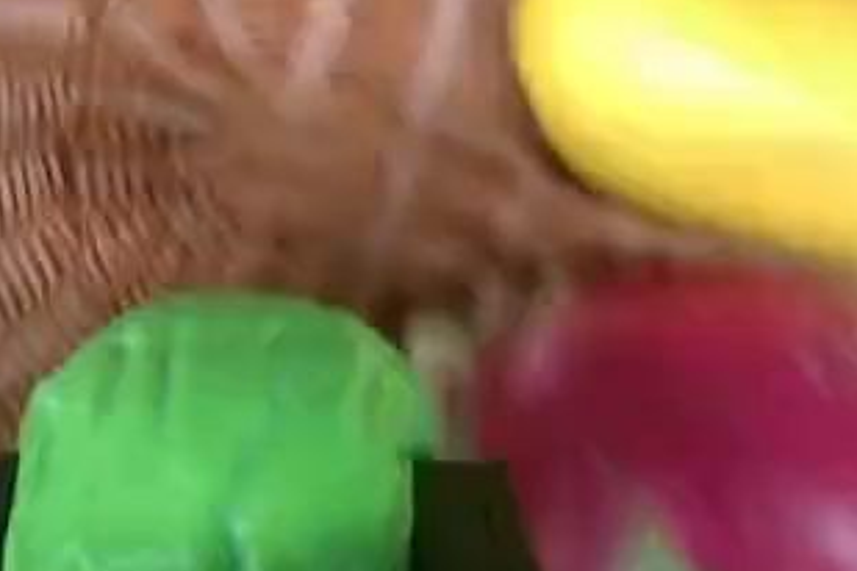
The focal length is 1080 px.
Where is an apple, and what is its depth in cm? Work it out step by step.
Position in the image: (206, 455)
Edge pixels: (4, 549), (408, 566)
Size in pixels = sqrt((408 - 4)^2 + (566 - 549)^2) = 404 px
True size ≈ 4.4 cm
Depth = focal length * true size / size in pixels = 1080 * 4.4 / 404 = 11.8 cm
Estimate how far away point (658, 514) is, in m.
0.188
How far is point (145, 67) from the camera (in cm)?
28.7
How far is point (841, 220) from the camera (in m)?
0.228
